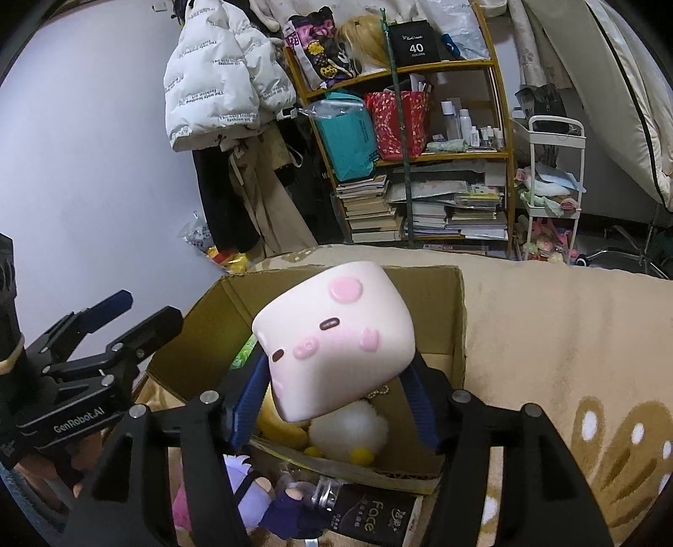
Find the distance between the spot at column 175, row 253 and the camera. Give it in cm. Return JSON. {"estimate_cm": 100.3}
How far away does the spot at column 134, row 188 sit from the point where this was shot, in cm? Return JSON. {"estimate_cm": 79.2}
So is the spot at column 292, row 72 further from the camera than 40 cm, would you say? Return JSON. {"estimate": true}
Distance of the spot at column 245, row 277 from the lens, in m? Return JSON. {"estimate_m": 0.261}
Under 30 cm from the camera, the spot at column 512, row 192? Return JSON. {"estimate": false}
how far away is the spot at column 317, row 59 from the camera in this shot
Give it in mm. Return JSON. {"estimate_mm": 643}
